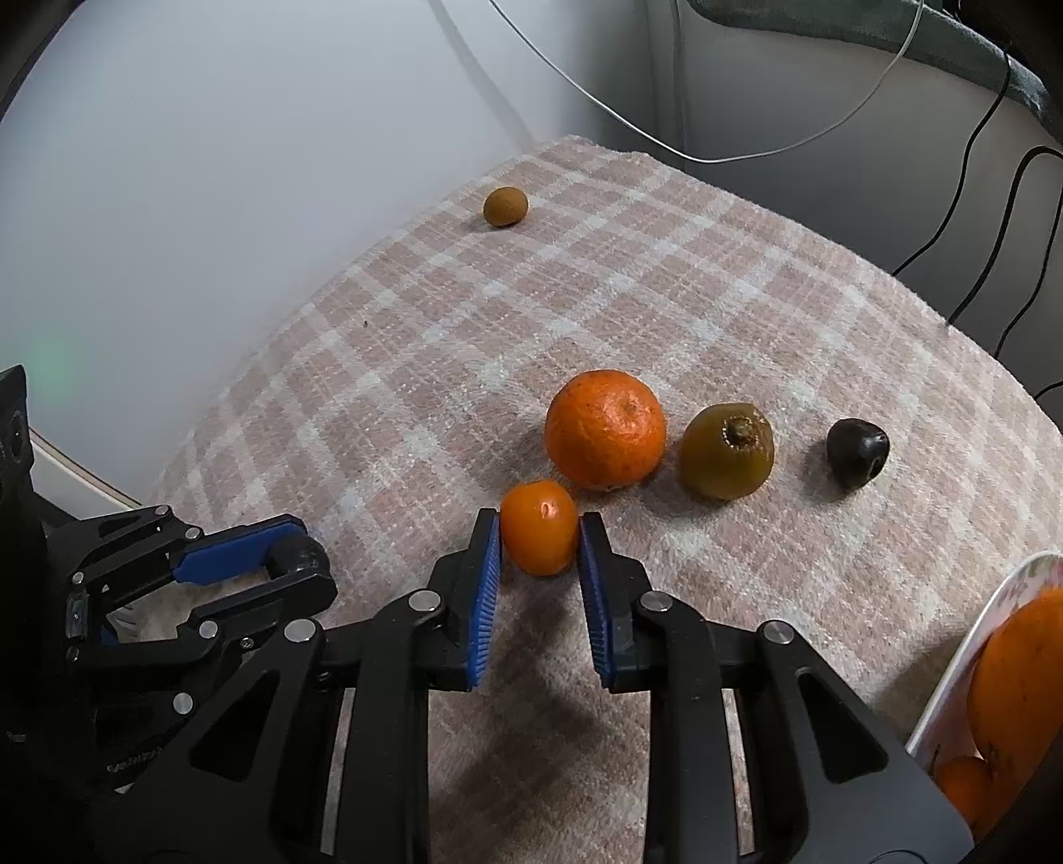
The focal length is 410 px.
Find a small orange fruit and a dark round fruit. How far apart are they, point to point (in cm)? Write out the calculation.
Small orange fruit: at (606, 427), depth ≈ 11.7 cm
Dark round fruit: at (858, 448), depth ≈ 10.7 cm
Gap in the image plane ≈ 8.9 cm
Depth gap = 11.7 − 10.7 = 1.0 cm
Straight-line distance = √(gap in the image plane² + depth gap²) = √(8.9² + 1.0²) = 9.0 cm
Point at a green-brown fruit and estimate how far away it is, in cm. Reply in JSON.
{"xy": [725, 448], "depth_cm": 11.2}
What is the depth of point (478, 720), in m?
0.102
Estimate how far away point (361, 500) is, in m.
0.149
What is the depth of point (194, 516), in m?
0.160
